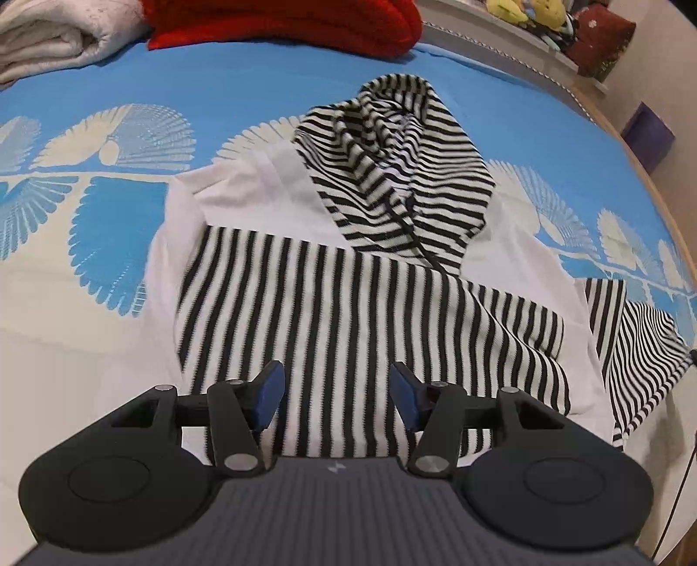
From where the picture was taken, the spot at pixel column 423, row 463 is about 60 millimeters away.
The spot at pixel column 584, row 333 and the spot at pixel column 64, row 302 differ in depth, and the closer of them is the spot at pixel column 64, row 302.
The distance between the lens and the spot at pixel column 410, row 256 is 308 millimeters.
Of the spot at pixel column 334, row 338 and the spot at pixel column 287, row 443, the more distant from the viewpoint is the spot at pixel column 334, row 338.
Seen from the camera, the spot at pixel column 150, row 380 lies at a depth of 227 millimeters.
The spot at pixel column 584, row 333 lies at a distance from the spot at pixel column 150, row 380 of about 471 millimeters.
